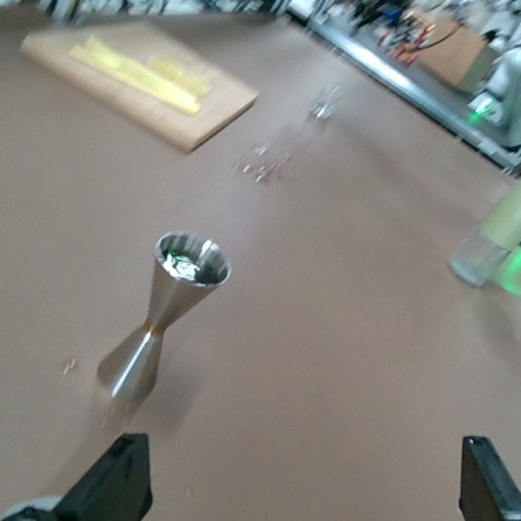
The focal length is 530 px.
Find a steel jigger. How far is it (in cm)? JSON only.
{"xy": [166, 312], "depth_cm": 33.1}
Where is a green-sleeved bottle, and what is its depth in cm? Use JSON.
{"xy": [505, 223], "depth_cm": 83.5}
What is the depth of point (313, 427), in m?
0.43
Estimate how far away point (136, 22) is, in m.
0.94
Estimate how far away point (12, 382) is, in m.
0.32
